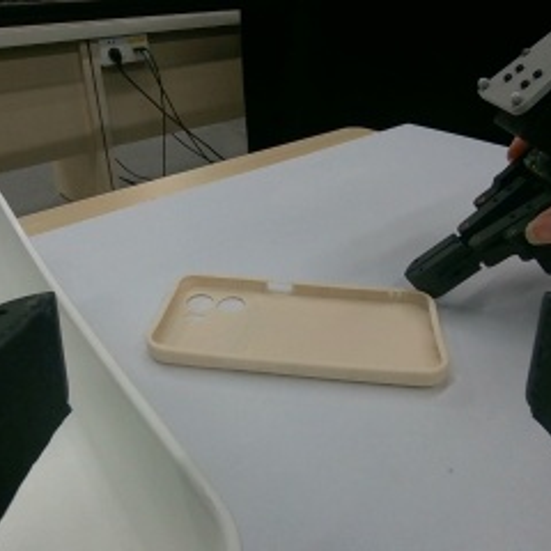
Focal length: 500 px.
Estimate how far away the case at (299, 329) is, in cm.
29.9
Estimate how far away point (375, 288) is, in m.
0.334
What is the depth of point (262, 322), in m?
0.315
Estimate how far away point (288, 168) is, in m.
0.578
